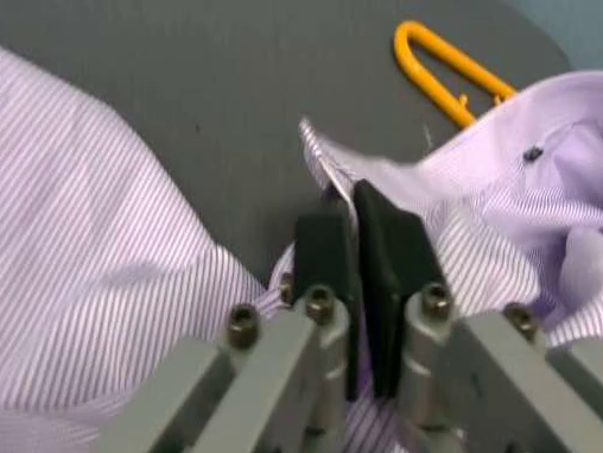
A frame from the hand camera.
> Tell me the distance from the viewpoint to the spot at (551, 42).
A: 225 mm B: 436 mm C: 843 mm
B
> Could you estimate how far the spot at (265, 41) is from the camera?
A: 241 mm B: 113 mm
A
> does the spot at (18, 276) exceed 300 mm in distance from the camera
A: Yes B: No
B
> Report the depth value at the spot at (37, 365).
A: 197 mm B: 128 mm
B
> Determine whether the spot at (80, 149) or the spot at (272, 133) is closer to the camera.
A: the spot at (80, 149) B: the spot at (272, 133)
A
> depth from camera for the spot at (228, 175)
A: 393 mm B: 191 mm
B
